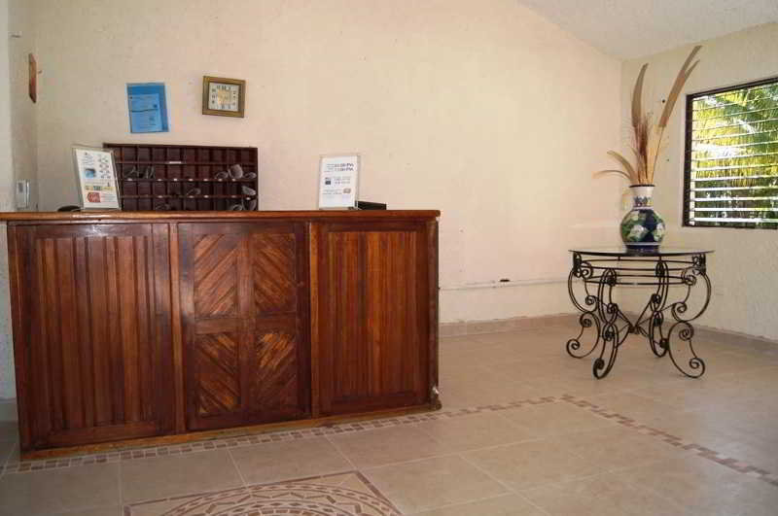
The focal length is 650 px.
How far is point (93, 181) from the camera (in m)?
3.04
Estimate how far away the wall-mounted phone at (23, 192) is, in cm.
351.2
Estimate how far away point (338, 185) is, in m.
3.50
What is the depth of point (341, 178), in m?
3.50
